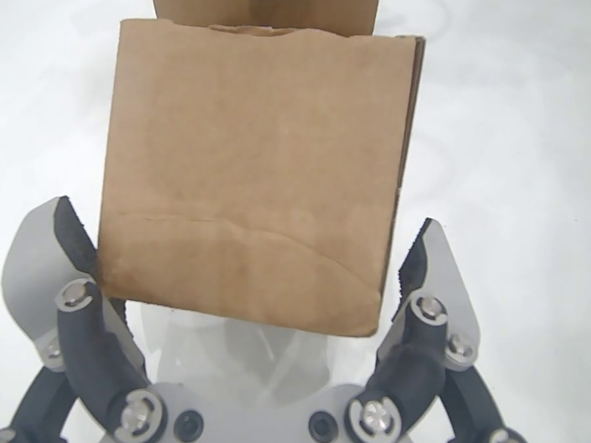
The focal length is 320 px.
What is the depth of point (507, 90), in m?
0.212
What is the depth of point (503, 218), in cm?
17.8
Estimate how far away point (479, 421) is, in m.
0.069
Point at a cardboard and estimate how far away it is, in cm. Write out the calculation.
Location: (257, 150)
Opposite edges: (106, 155), (399, 188)
Apparent size = sqrt((399 - 106)**2 + (188 - 155)**2) = 295 px
Physical size ~ 8.9 cm
Distance = focal length * physical size / apparent size = 320 * 8.9 / 295 = 9.7 cm
